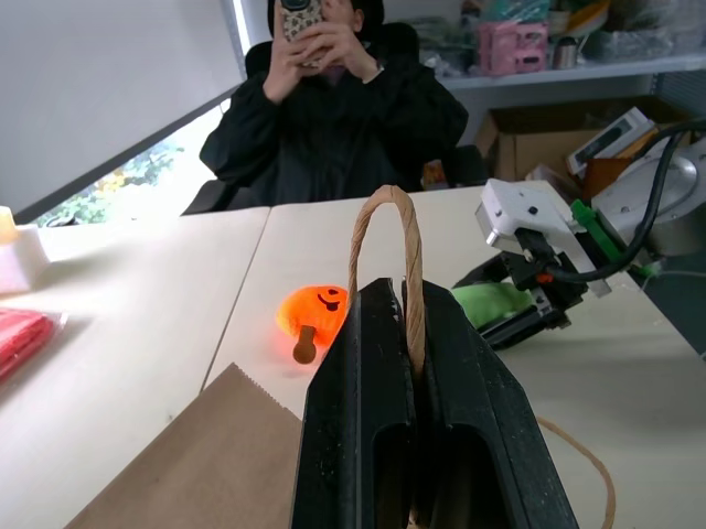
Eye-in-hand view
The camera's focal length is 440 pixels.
- am i right that the point at (536,56) is further from camera than the point at (388,375)
- Yes.
- am i right that the point at (215,335) is further from camera than the point at (548,246)
- Yes.
- am i right that the point at (383,106) is further from camera than the point at (316,382)
- Yes.
- the depth at the point at (230,358), in meters?
- 0.396 m.
- How far is the point at (316,382) from the point at (230,358), in meters?
- My estimate is 0.354 m.
